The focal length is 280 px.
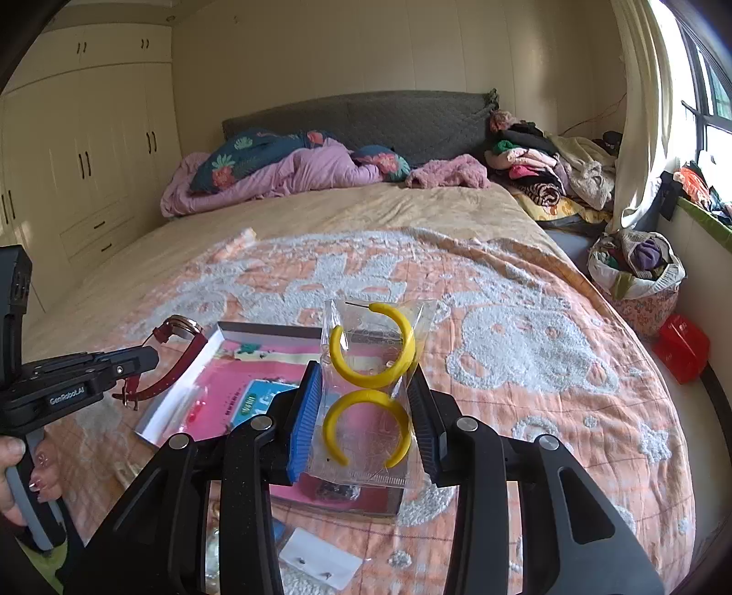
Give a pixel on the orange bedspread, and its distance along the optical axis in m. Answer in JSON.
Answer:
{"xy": [526, 366], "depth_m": 0.330}

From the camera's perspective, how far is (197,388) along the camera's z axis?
0.33 m

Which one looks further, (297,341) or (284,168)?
(284,168)

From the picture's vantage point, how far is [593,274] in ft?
3.42

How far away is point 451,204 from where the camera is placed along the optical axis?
1.01m

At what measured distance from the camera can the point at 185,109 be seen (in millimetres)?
1927

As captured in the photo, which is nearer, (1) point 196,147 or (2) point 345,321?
(2) point 345,321

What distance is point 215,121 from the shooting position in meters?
2.00

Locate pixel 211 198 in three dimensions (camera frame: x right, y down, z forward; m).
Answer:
(-0.876, -0.586, 1.370)

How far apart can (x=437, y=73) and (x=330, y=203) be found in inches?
59.89

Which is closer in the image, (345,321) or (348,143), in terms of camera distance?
(345,321)

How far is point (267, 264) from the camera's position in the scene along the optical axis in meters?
0.65

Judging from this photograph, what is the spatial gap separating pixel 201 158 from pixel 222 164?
0.36m

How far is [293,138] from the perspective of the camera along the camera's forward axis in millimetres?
1493

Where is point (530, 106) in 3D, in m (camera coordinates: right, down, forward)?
(1.289, -1.498, 1.494)

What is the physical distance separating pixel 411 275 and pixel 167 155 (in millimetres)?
2905

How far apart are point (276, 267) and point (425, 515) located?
58.0cm

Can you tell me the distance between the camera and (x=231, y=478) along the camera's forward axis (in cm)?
5.3
